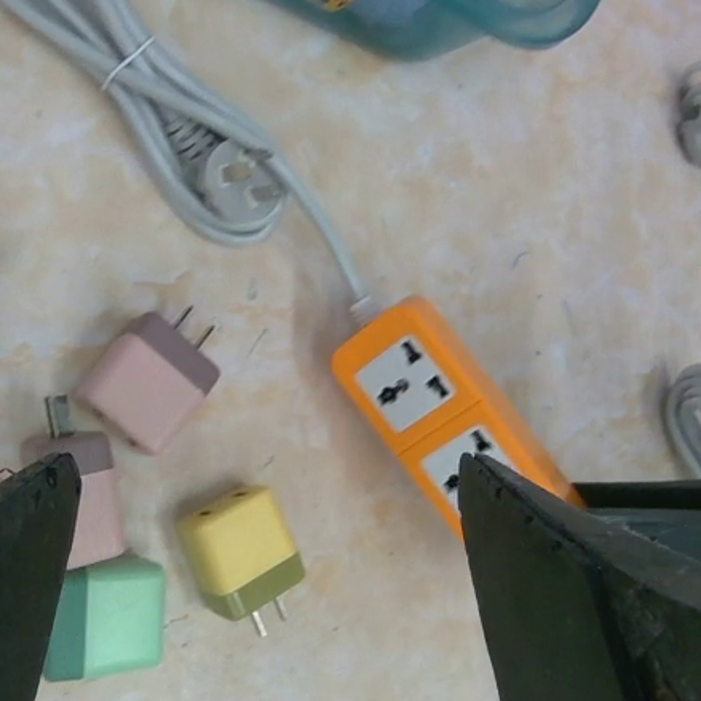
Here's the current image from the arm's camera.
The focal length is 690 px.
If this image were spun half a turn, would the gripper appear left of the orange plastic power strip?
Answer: no
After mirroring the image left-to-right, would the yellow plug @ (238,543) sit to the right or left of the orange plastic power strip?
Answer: right
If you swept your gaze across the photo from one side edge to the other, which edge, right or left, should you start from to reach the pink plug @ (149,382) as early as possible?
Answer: left
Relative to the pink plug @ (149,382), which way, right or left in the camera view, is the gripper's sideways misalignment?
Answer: right
